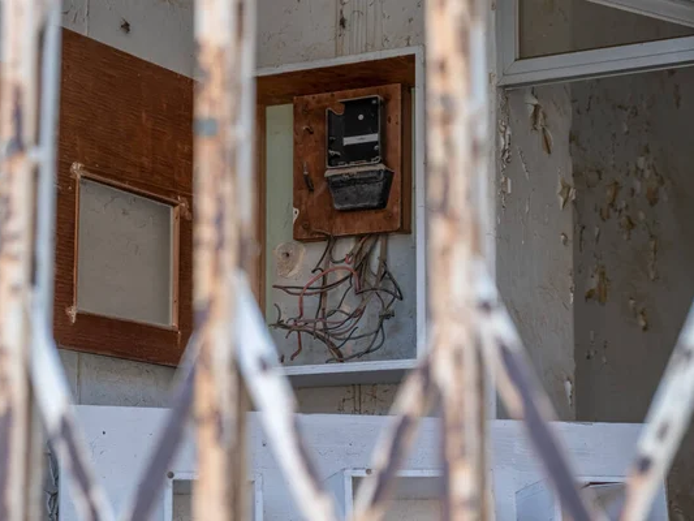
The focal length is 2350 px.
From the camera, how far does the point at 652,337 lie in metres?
11.7

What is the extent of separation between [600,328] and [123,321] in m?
2.75

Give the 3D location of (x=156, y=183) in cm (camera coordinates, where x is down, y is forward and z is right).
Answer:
(-30, 896, -72)

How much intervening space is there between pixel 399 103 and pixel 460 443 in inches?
272

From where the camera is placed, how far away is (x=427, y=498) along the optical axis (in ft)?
21.5

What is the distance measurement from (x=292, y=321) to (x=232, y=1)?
6868 millimetres

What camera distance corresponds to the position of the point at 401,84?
9550 mm

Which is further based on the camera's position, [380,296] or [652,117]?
[652,117]

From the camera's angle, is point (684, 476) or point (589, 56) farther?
point (684, 476)

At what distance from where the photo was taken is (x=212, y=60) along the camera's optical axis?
2.94 meters

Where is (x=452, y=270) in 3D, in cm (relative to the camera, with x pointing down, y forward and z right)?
(1, 272, 12)

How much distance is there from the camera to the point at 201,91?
2936 millimetres

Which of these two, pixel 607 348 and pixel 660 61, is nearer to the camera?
pixel 660 61

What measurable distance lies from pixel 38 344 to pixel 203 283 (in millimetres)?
291

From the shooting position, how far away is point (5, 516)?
3.05m

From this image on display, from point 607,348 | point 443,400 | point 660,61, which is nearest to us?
point 443,400

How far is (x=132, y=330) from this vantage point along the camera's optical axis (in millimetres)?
8558

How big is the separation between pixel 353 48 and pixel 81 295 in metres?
1.85

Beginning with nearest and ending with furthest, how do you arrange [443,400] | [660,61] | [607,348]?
[443,400], [660,61], [607,348]

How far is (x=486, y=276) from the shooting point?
2.73m

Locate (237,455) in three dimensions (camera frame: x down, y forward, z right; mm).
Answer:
(235, 2838, -132)

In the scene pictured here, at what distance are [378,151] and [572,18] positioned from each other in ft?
3.22

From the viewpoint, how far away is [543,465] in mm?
2570
